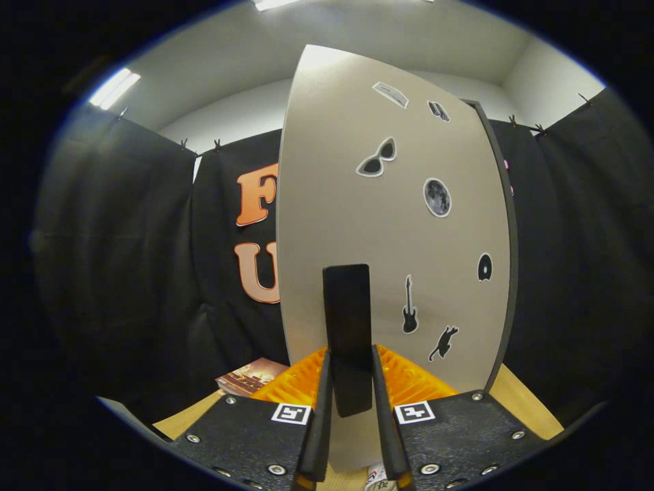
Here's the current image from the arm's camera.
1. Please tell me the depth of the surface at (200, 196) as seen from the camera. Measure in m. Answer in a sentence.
Relative to the camera, the surface at (200, 196) sits at a depth of 0.76 m.
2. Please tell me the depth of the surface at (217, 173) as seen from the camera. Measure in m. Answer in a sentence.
Relative to the camera, the surface at (217, 173) sits at a depth of 0.74 m.
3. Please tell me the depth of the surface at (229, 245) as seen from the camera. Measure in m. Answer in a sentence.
Relative to the camera, the surface at (229, 245) sits at a depth of 0.70 m.
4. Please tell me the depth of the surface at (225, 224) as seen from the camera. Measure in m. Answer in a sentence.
Relative to the camera, the surface at (225, 224) sits at a depth of 0.71 m.
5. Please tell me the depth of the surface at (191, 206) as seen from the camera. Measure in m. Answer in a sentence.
Relative to the camera, the surface at (191, 206) sits at a depth of 0.77 m.
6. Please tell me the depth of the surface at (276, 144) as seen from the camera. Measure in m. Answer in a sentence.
Relative to the camera, the surface at (276, 144) sits at a depth of 0.68 m.
